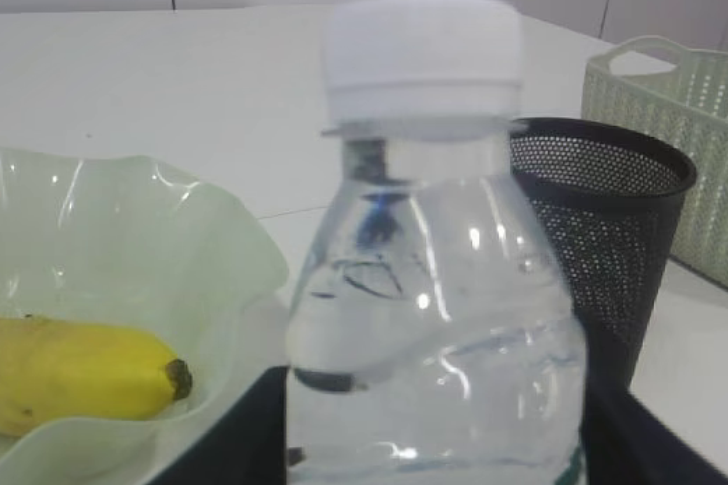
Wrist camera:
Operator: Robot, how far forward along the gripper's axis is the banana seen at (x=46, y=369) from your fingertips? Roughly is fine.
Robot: 9 cm
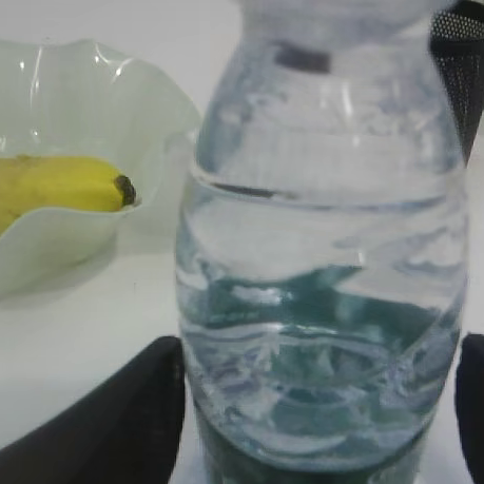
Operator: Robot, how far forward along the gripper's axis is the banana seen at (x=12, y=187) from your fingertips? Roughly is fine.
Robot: 12 cm
